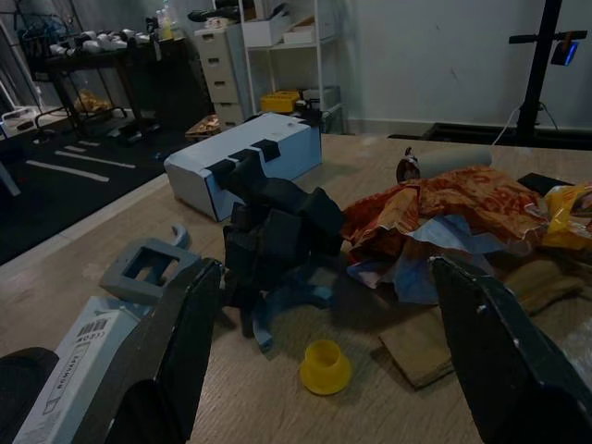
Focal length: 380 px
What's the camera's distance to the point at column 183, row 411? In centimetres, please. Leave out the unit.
7.4

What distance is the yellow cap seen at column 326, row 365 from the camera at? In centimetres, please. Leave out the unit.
23.2

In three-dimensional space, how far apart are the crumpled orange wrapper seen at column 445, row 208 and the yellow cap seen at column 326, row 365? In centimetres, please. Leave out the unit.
12.7

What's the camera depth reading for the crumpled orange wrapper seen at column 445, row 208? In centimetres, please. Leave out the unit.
25.1

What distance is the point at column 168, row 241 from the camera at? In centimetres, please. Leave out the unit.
39.3

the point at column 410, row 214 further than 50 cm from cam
Nope.

